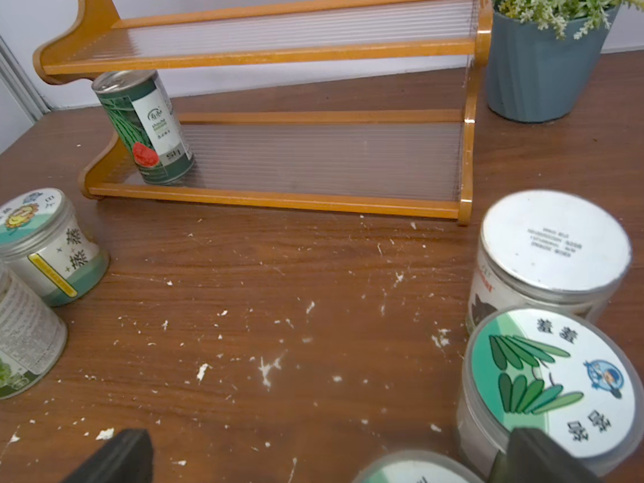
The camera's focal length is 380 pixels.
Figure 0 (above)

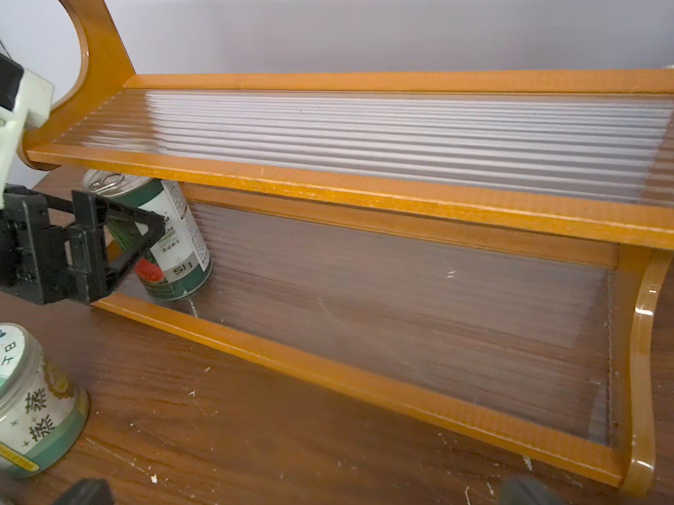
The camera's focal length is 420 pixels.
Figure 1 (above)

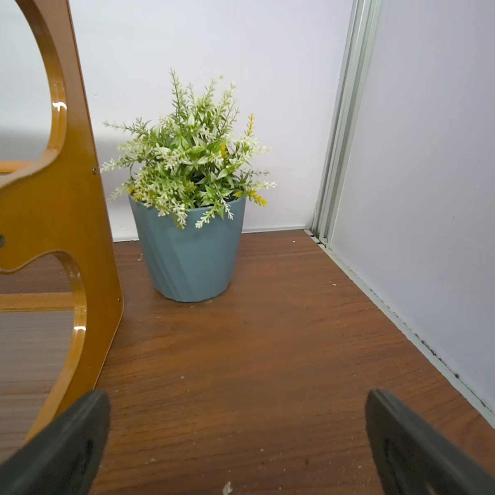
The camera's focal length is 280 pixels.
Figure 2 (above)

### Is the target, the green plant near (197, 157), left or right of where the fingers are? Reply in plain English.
That's left.

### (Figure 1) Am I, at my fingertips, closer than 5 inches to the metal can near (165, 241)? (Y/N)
N.

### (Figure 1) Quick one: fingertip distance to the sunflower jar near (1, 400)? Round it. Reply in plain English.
Estimated at 11 inches.

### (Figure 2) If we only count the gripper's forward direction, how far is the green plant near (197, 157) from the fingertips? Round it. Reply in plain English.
8 inches from the fingertips.

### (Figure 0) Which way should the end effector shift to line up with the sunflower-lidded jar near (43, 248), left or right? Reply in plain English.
I'm going with left.

